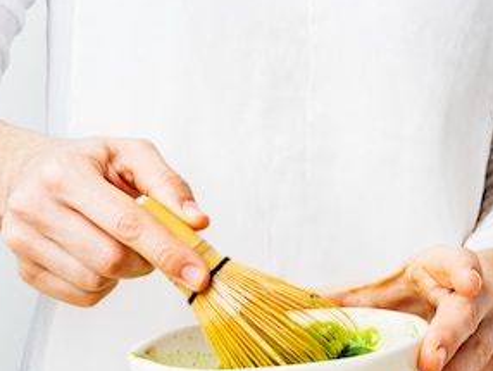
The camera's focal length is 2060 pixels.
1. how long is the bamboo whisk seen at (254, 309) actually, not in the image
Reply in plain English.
A ruler laid along the bamboo whisk seen at (254, 309) would read about 12.0 cm.
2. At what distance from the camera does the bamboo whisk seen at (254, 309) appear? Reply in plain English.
The bamboo whisk seen at (254, 309) lies at roughly 98.9 cm from the camera.
